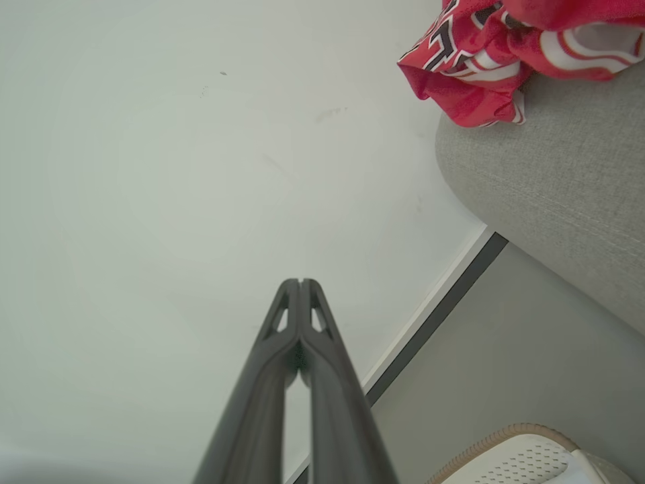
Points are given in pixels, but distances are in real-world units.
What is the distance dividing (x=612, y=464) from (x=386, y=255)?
1.423 feet

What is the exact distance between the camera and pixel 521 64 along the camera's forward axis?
0.804ft

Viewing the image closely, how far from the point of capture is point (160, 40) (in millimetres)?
459

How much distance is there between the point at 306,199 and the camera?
1.920ft

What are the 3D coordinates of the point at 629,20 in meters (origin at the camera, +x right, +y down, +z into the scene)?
(0.153, -0.110, 0.169)

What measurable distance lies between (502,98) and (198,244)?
50.4 cm

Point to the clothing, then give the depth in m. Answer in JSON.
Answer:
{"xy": [480, 61], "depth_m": 0.243}

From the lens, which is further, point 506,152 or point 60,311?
point 60,311

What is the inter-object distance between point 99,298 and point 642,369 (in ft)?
2.852

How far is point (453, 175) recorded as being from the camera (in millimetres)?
398

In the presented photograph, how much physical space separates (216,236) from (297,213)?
0.503 ft

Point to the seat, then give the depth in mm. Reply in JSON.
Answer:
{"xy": [608, 202], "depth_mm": 204}

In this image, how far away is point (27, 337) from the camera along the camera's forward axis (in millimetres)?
621

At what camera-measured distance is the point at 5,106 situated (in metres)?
0.457

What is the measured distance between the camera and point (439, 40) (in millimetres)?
248

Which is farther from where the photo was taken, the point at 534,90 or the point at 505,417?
the point at 505,417

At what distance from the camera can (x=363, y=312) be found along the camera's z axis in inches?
27.92

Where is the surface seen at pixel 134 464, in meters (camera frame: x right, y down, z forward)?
(-0.529, 0.625, 0.829)

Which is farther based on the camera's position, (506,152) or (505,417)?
(505,417)
